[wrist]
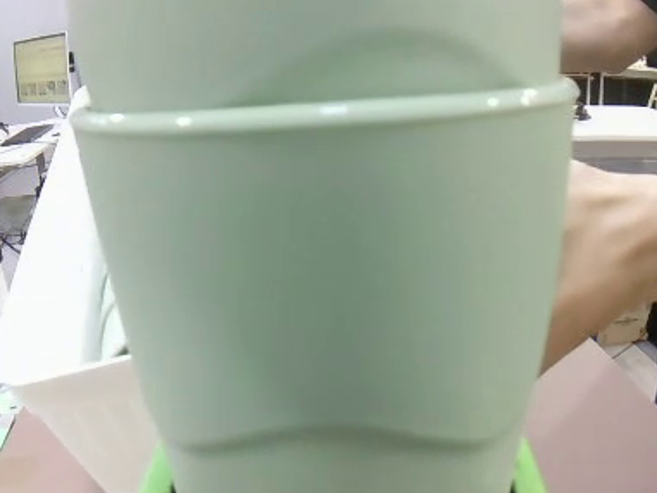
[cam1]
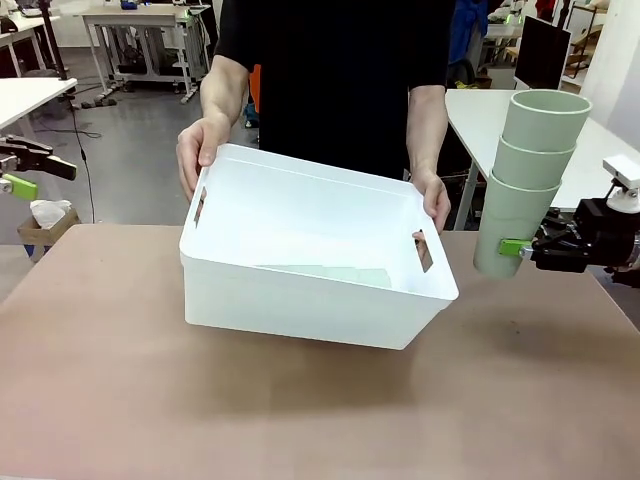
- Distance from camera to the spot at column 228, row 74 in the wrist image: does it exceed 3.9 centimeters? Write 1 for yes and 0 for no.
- 1
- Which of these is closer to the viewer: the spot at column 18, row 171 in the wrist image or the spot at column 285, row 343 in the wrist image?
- Looks like the spot at column 285, row 343 in the wrist image.
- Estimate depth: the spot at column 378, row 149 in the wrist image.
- Its depth is about 6.4 centimeters.
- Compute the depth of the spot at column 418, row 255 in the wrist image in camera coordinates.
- 7.0 centimeters or so.
